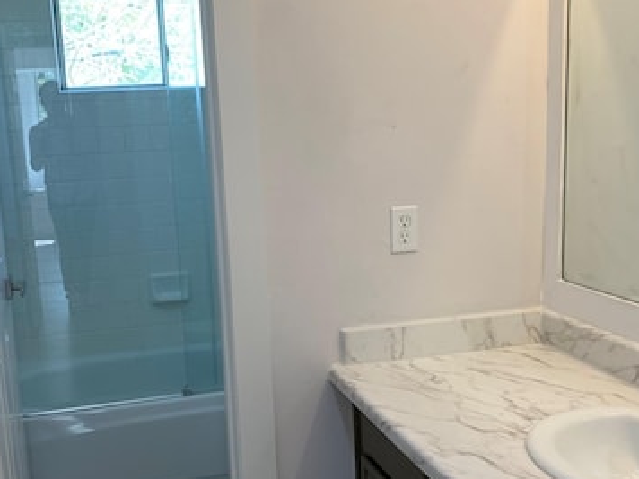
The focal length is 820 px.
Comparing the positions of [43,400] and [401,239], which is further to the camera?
[43,400]

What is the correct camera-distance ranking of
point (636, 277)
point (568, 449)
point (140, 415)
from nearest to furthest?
1. point (568, 449)
2. point (636, 277)
3. point (140, 415)

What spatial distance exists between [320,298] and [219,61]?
0.62 metres

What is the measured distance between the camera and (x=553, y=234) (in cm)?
214

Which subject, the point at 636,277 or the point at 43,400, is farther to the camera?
the point at 43,400

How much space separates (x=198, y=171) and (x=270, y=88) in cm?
170

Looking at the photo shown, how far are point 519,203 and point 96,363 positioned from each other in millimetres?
2141

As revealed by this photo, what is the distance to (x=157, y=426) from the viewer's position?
10.4 ft

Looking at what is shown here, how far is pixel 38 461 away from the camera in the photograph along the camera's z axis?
302cm

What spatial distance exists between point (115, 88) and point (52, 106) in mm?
274

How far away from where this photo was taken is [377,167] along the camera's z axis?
2.04 metres

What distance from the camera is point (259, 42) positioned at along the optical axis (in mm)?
1917

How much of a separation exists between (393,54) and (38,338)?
2.18 metres

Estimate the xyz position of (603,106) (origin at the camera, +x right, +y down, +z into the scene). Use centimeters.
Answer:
(67, -31, 199)

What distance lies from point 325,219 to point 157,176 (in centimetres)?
173

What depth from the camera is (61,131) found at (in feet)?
11.3

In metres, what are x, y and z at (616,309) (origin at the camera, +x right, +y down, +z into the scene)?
(0.68, 0.16, 1.92)

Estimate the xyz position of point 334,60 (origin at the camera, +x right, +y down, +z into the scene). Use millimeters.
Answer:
(34, -422, 1974)

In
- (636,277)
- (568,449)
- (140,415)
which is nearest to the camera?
(568,449)

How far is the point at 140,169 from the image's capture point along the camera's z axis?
3.55 m

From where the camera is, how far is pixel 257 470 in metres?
2.05

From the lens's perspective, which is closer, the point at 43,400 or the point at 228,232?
the point at 228,232

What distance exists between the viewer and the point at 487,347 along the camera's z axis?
7.04ft
